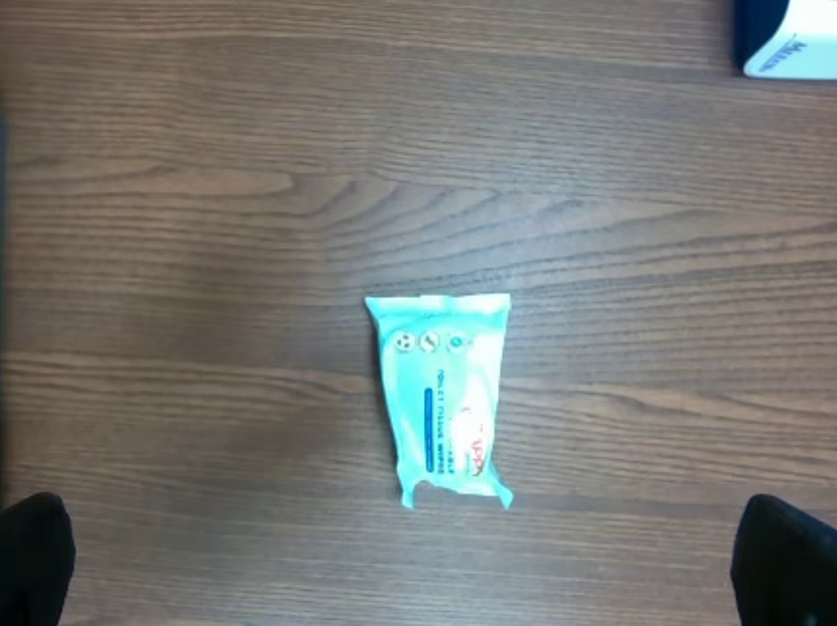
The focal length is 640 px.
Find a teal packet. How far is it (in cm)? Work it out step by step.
Location: (438, 331)
Edges: (437, 295), (441, 486)
Span in the image = sqrt((441 - 437)^2 + (486 - 295)^2) = 191 px
Actual span ≈ 11.5 cm
Distance = focal length * actual span / span in the image = 640 * 11.5 / 191 = 38.5 cm
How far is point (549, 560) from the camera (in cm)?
40.5
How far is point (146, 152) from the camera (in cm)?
39.8
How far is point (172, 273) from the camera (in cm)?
39.7
